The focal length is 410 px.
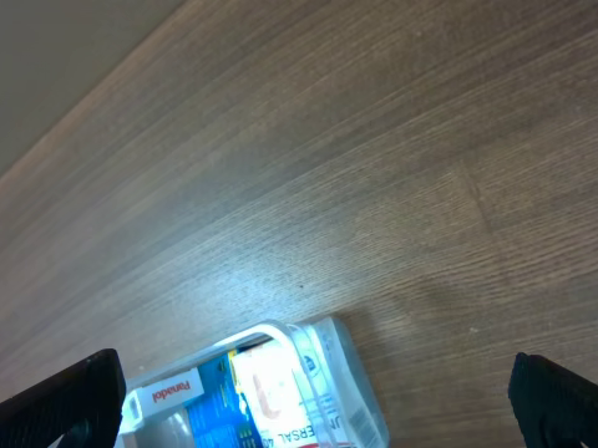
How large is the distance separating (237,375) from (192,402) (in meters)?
0.066

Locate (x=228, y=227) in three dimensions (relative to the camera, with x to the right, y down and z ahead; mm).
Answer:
(-66, 3, 389)

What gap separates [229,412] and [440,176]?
24.9 centimetres

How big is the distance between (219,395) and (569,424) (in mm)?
308

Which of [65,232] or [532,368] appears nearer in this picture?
[532,368]

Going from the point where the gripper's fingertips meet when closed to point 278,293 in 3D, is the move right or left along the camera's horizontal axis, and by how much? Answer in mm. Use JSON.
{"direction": "left", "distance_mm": 24}

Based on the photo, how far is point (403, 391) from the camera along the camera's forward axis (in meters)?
0.298

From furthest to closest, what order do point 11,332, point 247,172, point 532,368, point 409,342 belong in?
point 11,332 > point 247,172 > point 409,342 > point 532,368

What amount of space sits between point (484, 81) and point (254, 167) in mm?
203

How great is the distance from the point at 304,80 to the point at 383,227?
14.6 centimetres

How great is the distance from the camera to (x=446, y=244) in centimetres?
28.5

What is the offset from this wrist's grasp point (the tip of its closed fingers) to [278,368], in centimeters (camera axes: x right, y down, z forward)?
(-2.1, 7.2, 20.3)

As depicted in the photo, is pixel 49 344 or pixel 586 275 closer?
pixel 586 275

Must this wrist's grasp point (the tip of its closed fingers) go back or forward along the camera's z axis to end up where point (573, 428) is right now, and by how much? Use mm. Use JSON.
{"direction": "back", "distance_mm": 24}

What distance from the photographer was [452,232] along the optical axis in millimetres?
283

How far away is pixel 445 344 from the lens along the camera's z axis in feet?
0.930

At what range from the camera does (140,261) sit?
1.479 ft

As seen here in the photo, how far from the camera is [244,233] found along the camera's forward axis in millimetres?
379

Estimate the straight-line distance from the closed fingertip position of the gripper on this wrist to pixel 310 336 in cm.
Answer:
20.0

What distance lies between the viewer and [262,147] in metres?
0.371

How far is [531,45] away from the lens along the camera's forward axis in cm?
26.0

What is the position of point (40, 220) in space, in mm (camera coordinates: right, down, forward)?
(-338, -4, 552)

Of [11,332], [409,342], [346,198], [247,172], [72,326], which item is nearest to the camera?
[409,342]

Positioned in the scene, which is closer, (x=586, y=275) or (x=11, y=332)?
(x=586, y=275)

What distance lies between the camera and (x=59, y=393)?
7.4 centimetres

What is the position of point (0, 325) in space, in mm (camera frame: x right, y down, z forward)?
(-418, 143, 596)

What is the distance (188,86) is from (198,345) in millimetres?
261
